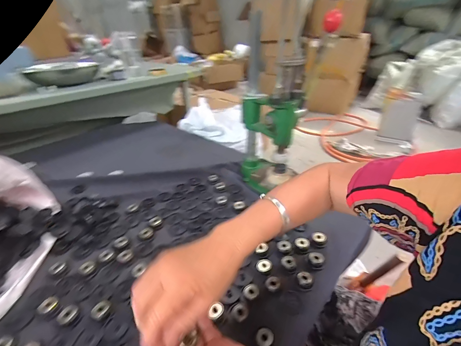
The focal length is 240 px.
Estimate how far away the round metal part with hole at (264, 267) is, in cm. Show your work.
Opposite edges: (255, 266), (272, 266)
Real size ~ 2.9 cm
Apparent size = 272 - 255 = 17 px
Distance = focal length * real size / apparent size = 240 * 2.9 / 17 = 40.9 cm
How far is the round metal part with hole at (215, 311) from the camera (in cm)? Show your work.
Opposite edges: (222, 303), (209, 318)
Real size ~ 2.8 cm
Apparent size = sqrt((222 - 209)**2 + (318 - 303)**2) = 20 px
Distance = focal length * real size / apparent size = 240 * 2.8 / 20 = 33.6 cm
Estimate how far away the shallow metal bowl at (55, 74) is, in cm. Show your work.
Opposite edges: (20, 73), (99, 66)
Real size ~ 29.9 cm
Apparent size = sqrt((99 - 20)**2 + (73 - 66)**2) = 79 px
Distance = focal length * real size / apparent size = 240 * 29.9 / 79 = 90.8 cm
